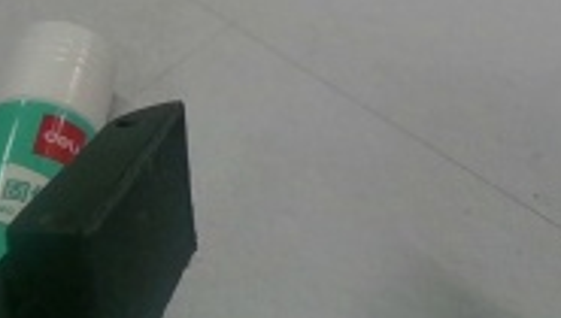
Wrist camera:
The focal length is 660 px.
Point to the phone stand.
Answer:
Can't see any phone stand
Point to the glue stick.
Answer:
22,168
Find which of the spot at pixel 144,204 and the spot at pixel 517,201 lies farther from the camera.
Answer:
The spot at pixel 517,201
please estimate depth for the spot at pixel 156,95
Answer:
~17.8 cm
